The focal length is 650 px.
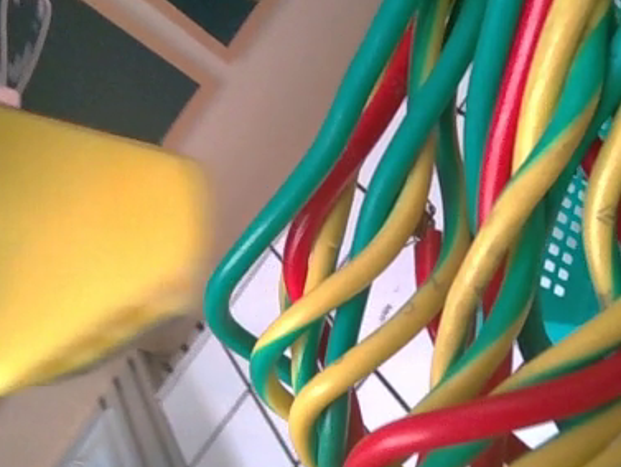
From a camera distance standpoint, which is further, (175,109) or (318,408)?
(175,109)

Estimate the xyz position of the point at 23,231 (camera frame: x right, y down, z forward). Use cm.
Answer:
(-5.2, 0.0, 12.5)

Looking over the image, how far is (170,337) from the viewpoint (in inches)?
28.23

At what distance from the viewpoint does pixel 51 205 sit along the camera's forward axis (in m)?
0.121

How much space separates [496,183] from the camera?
0.248ft

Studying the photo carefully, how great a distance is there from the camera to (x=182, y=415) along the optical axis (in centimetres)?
63.2

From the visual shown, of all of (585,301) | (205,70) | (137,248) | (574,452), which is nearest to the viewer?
(574,452)

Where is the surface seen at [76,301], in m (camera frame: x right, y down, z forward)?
(-0.041, 0.012, 0.119)

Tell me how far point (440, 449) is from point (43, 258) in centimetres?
8.5

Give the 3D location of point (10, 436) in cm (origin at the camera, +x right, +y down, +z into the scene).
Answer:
(-32.5, 22.1, 72.1)

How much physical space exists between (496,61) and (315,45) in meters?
0.618

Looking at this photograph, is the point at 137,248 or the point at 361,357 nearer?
the point at 361,357

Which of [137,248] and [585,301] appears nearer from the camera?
[137,248]

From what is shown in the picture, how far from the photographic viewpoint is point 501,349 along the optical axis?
0.241 ft

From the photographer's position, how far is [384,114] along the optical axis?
0.286 feet

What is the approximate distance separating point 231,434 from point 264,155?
0.289 m

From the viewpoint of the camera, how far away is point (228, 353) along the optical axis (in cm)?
62.1

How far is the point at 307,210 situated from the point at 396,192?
1.4 cm

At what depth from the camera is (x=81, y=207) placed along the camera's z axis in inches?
4.66

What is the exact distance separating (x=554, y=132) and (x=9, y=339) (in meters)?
0.105

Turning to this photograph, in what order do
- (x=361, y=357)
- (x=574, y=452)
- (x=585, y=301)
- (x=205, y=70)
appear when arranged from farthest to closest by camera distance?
1. (x=205, y=70)
2. (x=585, y=301)
3. (x=361, y=357)
4. (x=574, y=452)

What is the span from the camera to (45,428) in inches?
29.03
